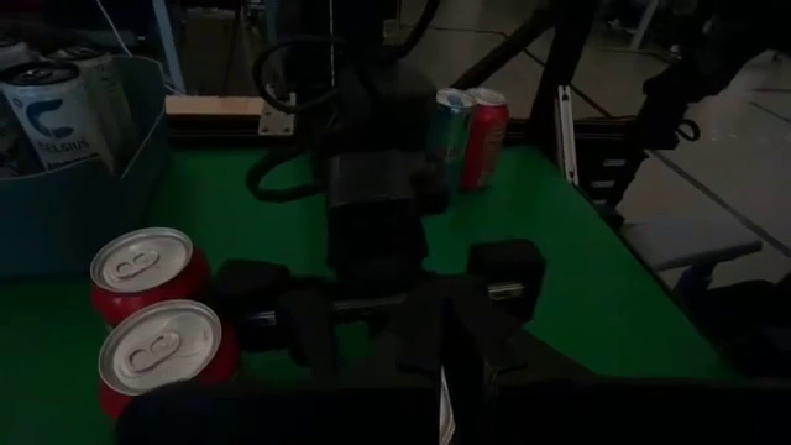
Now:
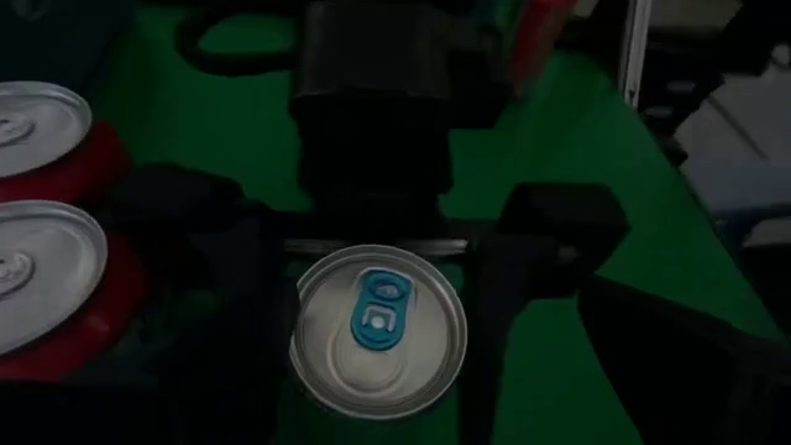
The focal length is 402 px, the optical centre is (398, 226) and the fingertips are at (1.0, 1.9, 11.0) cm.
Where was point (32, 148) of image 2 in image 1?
[160, 269]
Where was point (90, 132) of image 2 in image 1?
[191, 254]
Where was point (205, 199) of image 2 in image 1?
[274, 279]
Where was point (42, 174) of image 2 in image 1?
[170, 283]
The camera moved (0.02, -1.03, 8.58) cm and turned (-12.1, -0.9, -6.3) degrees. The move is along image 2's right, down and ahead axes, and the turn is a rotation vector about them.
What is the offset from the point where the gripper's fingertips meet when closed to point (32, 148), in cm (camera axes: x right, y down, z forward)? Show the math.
In image 1: (160, 269)
Lens distortion: small
With the camera's turn undone = (160, 269) rotated by (12.1, 0.9, 6.3) degrees = (168, 158)
Shift in x = 168 - 32 = 136 px
Pixels from centre = 168 - 398 = -230 px
Depth = (focal length × move right - pixels from centre × move ahead) / shift = (402 × 0.02 - (-230) × 8.58) / 136 = (8.04 - (-1973.4)) / 136 = 1981.44 / 136 = 14.6 cm
Right of the camera ≈ -13.5 cm
Down from the camera ≈ -2.8 cm
Offset = (right, down, depth) - fingertips = (-13.5, -2.8, 14.6) - (1.0, 1.9, 11.0) = (-14.5, -4.7, 3.6) cm
Would the fingertips close on that exact spot? no
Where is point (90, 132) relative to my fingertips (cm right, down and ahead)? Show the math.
In image 1: (191, 254)
Lens distortion: small
With the camera's turn undone = (191, 254) rotated by (12.1, 0.9, 6.3) degrees = (199, 146)
Shift in x = 199 - 90 = 109 px
Pixels from centre = 199 - 398 = -199 px
Depth = (focal length × move right - pixels from centre × move ahead) / shift = (402 × 0.02 - (-199) × 8.58) / 109 = (8.04 - (-1707.42)) / 109 = 1715.46 / 109 = 15.7 cm
Right of the camera ≈ -12.2 cm
Down from the camera ≈ -3.7 cm
Offset = (right, down, depth) - fingertips = (-12.2, -3.7, 15.7) - (1.0, 1.9, 11.0) = (-13.2, -5.6, 4.7) cm
Would the fingertips close on that exact spot? no
